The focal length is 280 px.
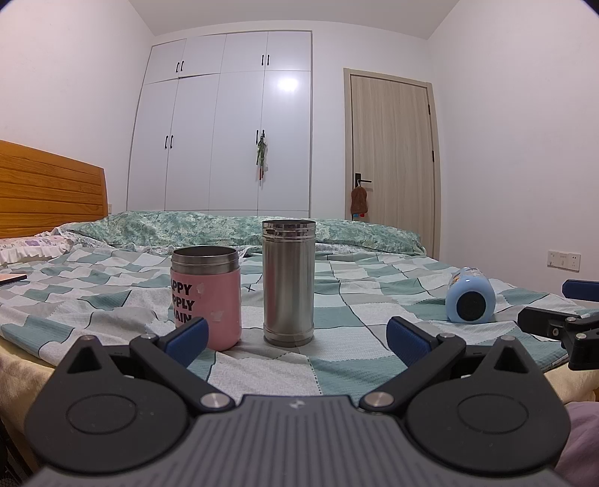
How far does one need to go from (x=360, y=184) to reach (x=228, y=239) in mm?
1555

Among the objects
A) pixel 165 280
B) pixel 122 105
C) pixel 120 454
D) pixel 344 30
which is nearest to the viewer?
pixel 120 454

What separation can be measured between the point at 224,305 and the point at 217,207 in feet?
7.18

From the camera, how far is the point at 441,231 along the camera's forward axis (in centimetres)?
244.0

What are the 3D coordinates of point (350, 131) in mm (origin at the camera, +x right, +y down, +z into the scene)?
(467, -1065, 2331)

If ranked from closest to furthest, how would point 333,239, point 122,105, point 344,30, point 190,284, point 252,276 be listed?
point 190,284, point 252,276, point 333,239, point 122,105, point 344,30

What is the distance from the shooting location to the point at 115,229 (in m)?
1.21

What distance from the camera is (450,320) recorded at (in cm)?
37.8

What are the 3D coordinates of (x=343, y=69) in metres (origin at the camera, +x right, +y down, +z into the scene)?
(0.433, -1.746, 2.271)

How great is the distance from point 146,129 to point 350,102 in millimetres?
1977

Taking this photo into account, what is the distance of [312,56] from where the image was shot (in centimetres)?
224.7

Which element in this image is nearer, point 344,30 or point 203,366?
point 203,366

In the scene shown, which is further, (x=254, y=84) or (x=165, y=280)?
(x=254, y=84)

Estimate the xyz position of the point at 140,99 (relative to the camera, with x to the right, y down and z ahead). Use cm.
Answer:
(-160.9, -153.9, 222.1)

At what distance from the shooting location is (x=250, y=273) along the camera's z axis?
2.521 ft

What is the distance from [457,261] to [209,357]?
2.42 metres

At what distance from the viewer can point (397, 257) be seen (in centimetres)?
107.0

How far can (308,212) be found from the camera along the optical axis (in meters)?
2.38

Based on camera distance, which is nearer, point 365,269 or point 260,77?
point 365,269

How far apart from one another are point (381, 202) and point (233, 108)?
1589mm

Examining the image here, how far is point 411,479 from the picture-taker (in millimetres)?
36

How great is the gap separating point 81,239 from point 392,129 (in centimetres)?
254.8

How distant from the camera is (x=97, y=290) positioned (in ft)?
1.59
